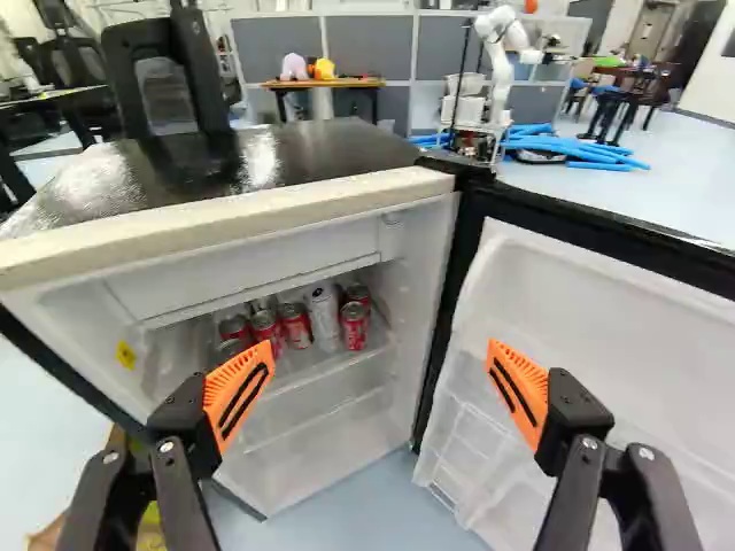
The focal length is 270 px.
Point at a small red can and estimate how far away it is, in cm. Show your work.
Pixel: (353, 315)
Endpoints: (353, 301), (353, 349)
Size in pixels = 349 - 301 = 48 px
Physical size: about 10.6 cm
Distance = focal length * physical size / size in pixels = 270 * 10.6 / 48 = 59.6 cm
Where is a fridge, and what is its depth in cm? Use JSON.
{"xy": [296, 201], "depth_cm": 25.2}
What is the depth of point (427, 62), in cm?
254.8
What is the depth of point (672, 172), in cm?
266.8
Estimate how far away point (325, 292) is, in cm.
52.2
